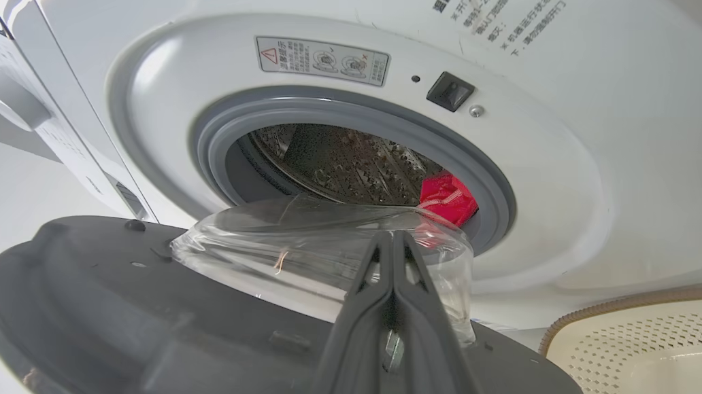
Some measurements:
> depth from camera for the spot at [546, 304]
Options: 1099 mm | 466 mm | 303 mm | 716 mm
466 mm
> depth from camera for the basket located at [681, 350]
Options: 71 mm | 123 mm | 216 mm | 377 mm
377 mm
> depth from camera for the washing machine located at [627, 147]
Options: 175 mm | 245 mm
175 mm
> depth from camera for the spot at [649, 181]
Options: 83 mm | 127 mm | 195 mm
195 mm
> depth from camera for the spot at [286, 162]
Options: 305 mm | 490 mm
490 mm
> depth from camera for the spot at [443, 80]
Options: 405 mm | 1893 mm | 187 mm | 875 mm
187 mm
